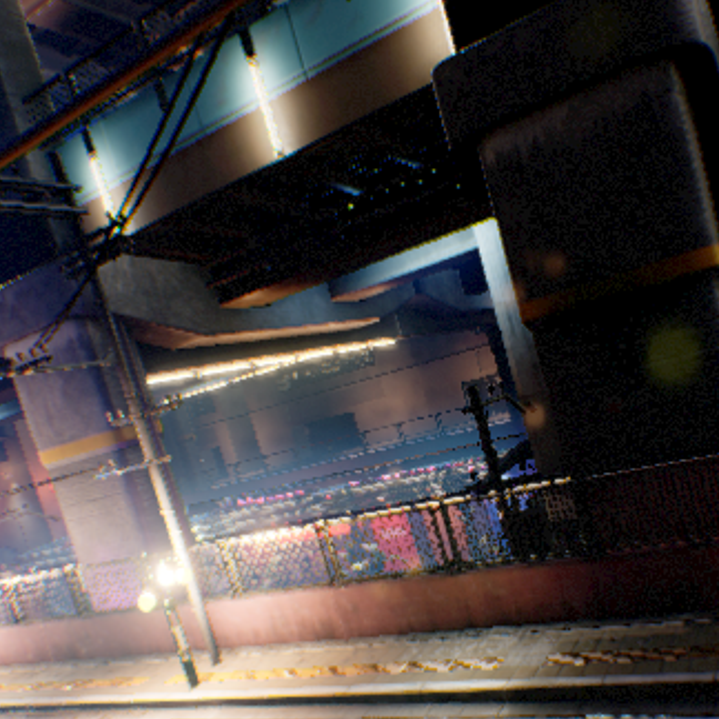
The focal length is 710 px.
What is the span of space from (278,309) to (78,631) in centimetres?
1089

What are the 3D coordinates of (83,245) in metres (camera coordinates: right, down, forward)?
(-4.94, -1.96, 14.25)

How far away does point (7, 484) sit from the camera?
168ft

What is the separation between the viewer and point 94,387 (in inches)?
717

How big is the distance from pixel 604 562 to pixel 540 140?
6739 millimetres

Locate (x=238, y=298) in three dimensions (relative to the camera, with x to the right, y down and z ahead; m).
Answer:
(-3.24, -1.55, 20.97)

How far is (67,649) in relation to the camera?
57.3 ft

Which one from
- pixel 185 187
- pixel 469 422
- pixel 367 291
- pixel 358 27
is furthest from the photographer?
pixel 469 422

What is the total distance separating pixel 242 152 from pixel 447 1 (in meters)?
5.42

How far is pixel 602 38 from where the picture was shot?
1090 centimetres

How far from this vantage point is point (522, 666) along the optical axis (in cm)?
939

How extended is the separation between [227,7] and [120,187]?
1728 centimetres

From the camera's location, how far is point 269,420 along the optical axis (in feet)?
233

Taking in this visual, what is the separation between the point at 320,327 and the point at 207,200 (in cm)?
914

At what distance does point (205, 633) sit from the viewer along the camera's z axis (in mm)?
13813

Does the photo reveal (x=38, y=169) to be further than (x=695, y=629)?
Yes

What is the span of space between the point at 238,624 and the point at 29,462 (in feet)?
131

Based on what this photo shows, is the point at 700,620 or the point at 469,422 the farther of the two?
the point at 469,422

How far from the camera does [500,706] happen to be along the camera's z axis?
29.0 ft

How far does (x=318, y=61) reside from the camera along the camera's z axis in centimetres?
1460

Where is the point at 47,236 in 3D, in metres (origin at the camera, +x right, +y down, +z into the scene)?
(-7.19, -2.72, 18.48)

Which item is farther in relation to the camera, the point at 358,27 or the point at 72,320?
the point at 72,320

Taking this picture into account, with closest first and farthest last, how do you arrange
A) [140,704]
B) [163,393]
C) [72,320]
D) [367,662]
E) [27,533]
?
[367,662] → [140,704] → [72,320] → [163,393] → [27,533]
